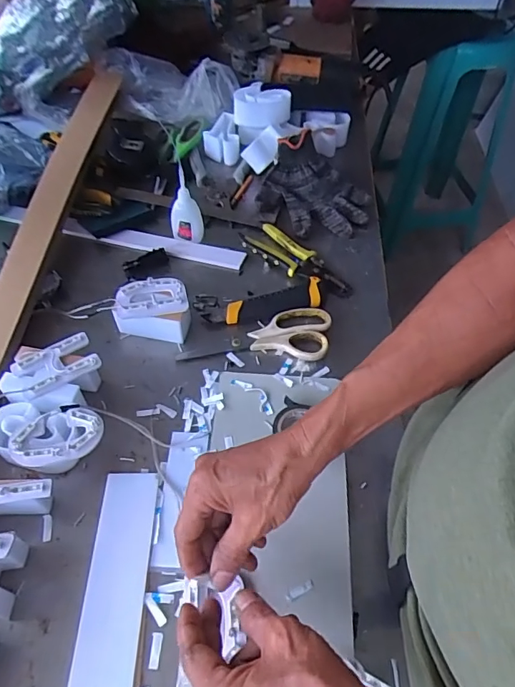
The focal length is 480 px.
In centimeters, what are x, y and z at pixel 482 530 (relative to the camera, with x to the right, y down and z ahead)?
(11.6, 9.6, 24.9)

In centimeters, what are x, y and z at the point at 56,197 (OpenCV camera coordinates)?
(-30.0, -21.8, 72.0)

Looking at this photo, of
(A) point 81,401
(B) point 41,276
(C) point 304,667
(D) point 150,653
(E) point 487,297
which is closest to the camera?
(C) point 304,667

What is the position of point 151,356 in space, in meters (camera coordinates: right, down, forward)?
(-0.127, 0.016, 0.577)

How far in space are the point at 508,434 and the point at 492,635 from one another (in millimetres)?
98

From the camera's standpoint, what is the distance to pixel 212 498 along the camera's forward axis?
350mm

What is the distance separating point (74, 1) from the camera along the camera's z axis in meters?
0.761

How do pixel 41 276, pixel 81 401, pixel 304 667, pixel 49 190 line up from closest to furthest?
1. pixel 304 667
2. pixel 81 401
3. pixel 41 276
4. pixel 49 190

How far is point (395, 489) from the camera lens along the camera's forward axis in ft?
1.331

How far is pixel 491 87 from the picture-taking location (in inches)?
90.03

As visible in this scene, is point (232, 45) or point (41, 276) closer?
point (41, 276)

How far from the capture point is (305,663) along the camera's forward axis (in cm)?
28.1

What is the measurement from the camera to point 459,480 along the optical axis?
0.271m

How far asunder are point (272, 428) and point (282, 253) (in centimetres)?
26.0

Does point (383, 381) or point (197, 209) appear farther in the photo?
point (197, 209)

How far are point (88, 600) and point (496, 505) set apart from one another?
0.349 m

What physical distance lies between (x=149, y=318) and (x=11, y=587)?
293mm

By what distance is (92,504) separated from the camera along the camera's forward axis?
47.3 centimetres

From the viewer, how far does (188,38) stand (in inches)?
39.29

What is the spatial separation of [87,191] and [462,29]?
3.737ft

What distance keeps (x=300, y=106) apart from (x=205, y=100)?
170mm

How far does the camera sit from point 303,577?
0.423m

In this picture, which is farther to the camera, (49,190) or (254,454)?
(49,190)
